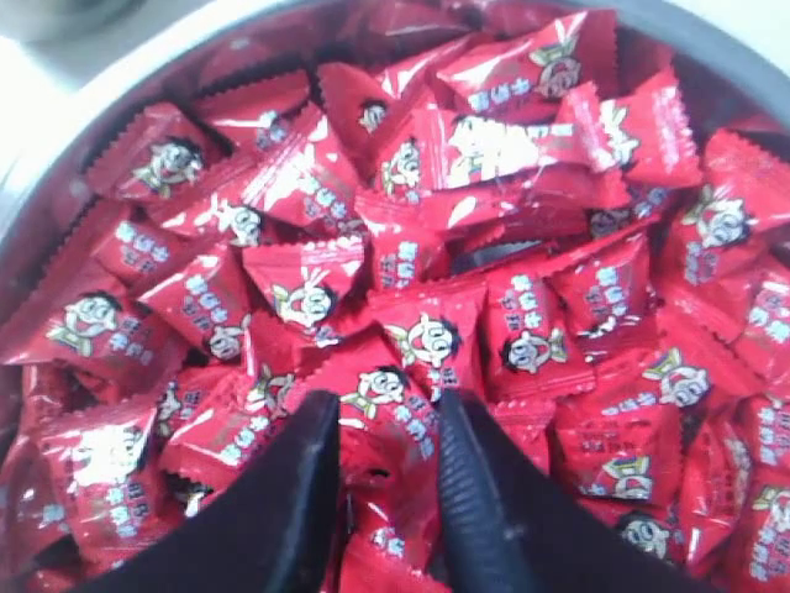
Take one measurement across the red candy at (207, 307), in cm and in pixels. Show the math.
True span ≈ 3.0 cm
Edge pixels: (176, 262), (240, 355)
Span in pixels = √((240 - 176)² + (355 - 262)²) = 113 px
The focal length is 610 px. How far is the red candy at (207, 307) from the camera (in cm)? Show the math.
Depth = focal length · true span / span in pixels = 610 · 3.0 / 113 = 16.2 cm
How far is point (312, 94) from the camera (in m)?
0.159
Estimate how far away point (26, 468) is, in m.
0.148
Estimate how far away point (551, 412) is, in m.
0.154
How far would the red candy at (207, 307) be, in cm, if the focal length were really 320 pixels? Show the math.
Depth = focal length · true span / span in pixels = 320 · 3.0 / 113 = 8.5 cm
